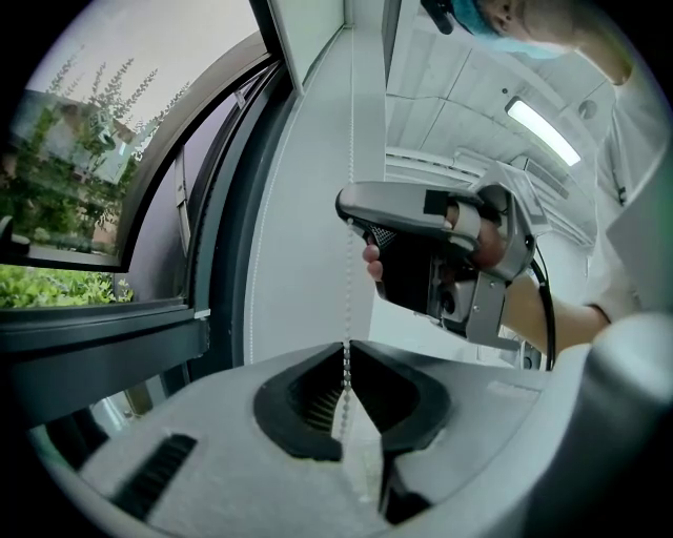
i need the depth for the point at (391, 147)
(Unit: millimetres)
Approximately 1341mm
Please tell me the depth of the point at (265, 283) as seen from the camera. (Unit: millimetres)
Approximately 268mm
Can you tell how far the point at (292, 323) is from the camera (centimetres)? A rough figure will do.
Approximately 26cm
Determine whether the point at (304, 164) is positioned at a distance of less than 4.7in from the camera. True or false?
False
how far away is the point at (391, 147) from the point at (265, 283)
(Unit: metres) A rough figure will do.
Approximately 1.77m
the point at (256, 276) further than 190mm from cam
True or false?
True
